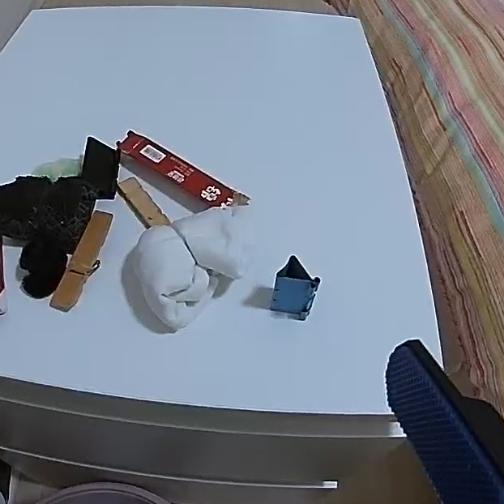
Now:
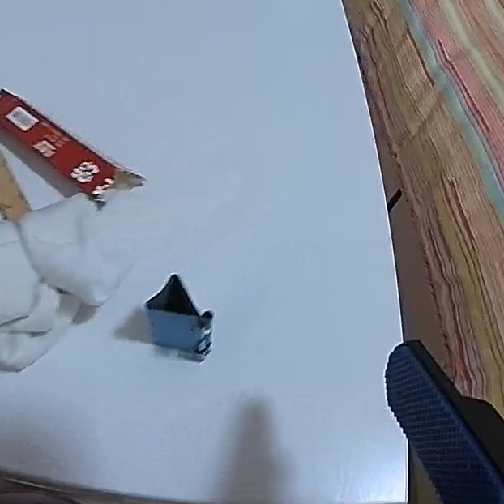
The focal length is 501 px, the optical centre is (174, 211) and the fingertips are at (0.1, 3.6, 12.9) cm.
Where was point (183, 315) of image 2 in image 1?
[302, 280]
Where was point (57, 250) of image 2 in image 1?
[210, 242]
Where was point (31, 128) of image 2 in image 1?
[162, 161]
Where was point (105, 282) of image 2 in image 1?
[243, 264]
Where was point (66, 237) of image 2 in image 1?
[215, 233]
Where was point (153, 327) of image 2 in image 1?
[275, 294]
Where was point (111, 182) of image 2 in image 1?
[231, 201]
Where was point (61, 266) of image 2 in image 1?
[215, 251]
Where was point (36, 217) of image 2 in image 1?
[188, 221]
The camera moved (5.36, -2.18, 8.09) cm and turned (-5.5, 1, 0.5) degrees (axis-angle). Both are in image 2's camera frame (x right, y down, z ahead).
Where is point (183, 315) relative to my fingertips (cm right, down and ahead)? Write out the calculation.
Match in image 1: (302, 280)
Lens distortion: small
Corrected for the turn = (302, 280) rotated by (5.5, -1, -0.5) degrees = (292, 230)
Disparity in x = 292 - 183 = 109 px
Pixels from centre = 292 - 174 = 118 px
Depth = (focal length · move right - pixels from centre · move ahead) / disparity = (501 · 5.36 - 118 · 8.09) / 109 = (2685.36 - 954.62) / 109 = 1730.74 / 109 = 15.9 cm
Right of the camera = (x - centre x) · depth / focal length = (183 - 174) · 15.9 / 501 = 0.3 cm
Down from the camera = (y - centre y) · depth / focal length = (315 - 211) · 15.9 / 501 = 3.3 cm
From the fingertips = (right, down, depth) - fingertips = (0.3, 3.3, 15.9) - (0.1, 3.6, 12.9) = (0.2, -0.3, 3.0) cm
If I closed now, would that point be between the fingertips? no
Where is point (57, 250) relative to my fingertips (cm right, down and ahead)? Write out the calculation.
Match in image 1: (210, 242)
Lens distortion: small
Corrected for the turn = (210, 242) rotated by (5.5, -1, -0.5) degrees = (201, 194)
Disparity in x = 201 - 57 = 144 px
Pixels from centre = 201 - 174 = 27 px
Depth = (focal length · move right - pixels from centre · move ahead) / disparity = (501 · 5.36 - 27 · 8.09) / 144 = (2685.36 - 218.43) / 144 = 2466.93 / 144 = 17.1 cm
Right of the camera = (x - centre x) · depth / focal length = (57 - 174) · 17.1 / 501 = -4.0 cm
Down from the camera = (y - centre y) · depth / focal length = (250 - 211) · 17.1 / 501 = 1.3 cm
From the fingertips = (right, down, depth) - fingertips = (-4.0, 1.3, 17.1) - (0.1, 3.6, 12.9) = (-4.1, -2.3, 4.2) cm
If I closed now, would that point be between the fingertips? no
